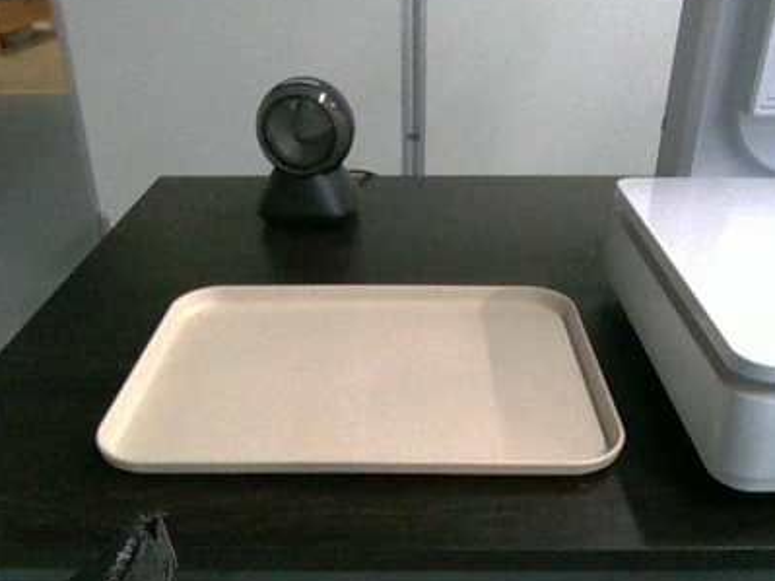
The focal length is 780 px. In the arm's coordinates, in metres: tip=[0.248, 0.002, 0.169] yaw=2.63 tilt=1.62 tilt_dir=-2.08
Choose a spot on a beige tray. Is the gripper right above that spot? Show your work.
Beige tray: pixel (255, 377)
Going straight down, the gripper lands: below the image
Offset right in the image ≈ -0.109 m
Offset up in the image ≈ 0.374 m
Image right, in the arm's axes = (cos(yaw), sin(yaw)) = (cos(2.63), sin(2.63)) = (-0.872, 0.490)
Image up, in the arm's axes = (-sin(yaw), cos(yaw)) = (-0.490, -0.872)
Move = offset right × image right + offset up × image up = -0.109 × (-0.872, 0.490) + 0.374 × (-0.490, -0.872) = (-0.088, -0.380) m
New position = tip + move = (0.248, 0.002) + (-0.088, -0.380) = (0.160, -0.378) m
Distance to move = √((-0.088)² + (-0.380)²) = 0.390 m
Lined up (within 0.02 m)? 0.390 ≥ 0.02, so no
